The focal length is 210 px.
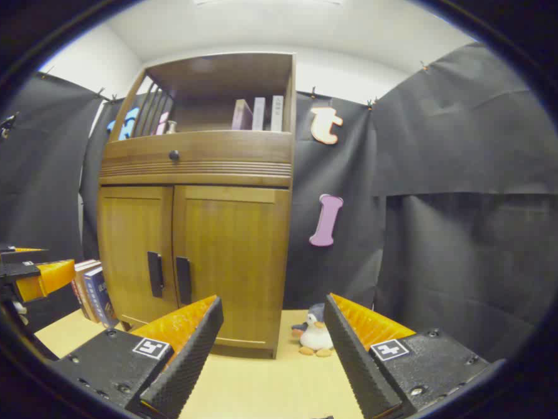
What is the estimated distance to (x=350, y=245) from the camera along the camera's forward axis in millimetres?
1064

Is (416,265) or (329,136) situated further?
(329,136)

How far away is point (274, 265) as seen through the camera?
1.445 ft

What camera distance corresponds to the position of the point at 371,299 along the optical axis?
3.272ft

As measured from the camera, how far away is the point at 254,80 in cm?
63.3

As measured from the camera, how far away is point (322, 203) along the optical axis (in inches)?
41.20

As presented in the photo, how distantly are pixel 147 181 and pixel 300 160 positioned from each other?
79.8 cm

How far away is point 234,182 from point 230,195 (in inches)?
1.35

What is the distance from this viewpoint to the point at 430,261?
624 mm

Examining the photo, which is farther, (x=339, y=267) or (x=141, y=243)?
(x=339, y=267)

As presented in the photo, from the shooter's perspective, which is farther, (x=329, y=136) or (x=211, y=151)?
(x=329, y=136)

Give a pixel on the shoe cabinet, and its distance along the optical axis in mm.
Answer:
[198, 159], 423 mm

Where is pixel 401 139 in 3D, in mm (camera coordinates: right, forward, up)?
(650, 859, 427)

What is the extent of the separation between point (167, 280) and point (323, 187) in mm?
886

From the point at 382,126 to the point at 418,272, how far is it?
3.158ft

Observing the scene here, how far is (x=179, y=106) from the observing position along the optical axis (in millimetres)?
748

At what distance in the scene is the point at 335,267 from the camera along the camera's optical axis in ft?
3.438

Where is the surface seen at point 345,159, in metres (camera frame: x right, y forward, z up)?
(0.380, 1.074, 0.328)
